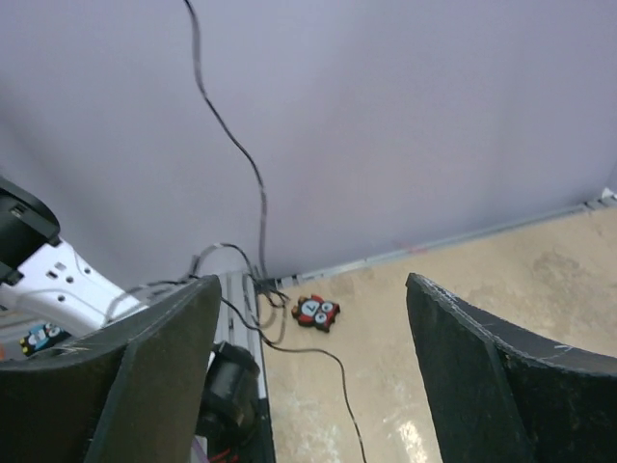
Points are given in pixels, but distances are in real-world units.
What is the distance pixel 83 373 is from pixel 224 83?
50.9cm

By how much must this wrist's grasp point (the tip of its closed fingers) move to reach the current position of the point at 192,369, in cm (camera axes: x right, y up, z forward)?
(-3.6, -2.2, -3.5)

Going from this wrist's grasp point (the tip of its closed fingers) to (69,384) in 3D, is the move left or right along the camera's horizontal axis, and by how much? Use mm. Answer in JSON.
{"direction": "left", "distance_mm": 37}

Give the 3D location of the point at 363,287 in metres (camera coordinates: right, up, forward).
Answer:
(0.082, -0.087, 0.652)

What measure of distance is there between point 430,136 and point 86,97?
0.504m

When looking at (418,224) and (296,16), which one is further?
(418,224)

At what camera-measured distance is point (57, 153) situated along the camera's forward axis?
0.520 m

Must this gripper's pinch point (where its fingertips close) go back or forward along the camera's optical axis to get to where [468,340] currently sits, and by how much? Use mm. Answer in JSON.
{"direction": "back", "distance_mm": 60}

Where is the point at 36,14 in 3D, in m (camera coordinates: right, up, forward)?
(-0.315, 0.250, 0.422)

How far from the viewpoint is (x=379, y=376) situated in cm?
52.5

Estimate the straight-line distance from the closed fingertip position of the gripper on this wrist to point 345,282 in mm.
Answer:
525

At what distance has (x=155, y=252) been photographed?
2.148ft

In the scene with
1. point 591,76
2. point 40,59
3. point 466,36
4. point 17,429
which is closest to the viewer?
point 17,429

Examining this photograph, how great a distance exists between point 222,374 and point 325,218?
0.354 meters

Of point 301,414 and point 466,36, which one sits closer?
point 301,414

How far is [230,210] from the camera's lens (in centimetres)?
63.3

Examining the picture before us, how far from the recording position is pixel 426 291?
122 millimetres

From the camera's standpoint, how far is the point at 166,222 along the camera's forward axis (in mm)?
621

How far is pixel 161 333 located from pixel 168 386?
0.61 inches

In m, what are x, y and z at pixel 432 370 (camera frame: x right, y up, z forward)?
(0.035, -0.041, 0.115)

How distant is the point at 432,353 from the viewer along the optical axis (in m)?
0.115

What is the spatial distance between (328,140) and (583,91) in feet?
1.449

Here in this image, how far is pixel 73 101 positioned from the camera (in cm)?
48.3

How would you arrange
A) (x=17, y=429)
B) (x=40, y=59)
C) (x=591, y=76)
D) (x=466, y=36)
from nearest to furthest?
(x=17, y=429) → (x=40, y=59) → (x=466, y=36) → (x=591, y=76)

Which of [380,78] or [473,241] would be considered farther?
[473,241]

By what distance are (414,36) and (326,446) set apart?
1.813ft

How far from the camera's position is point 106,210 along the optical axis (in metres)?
0.587
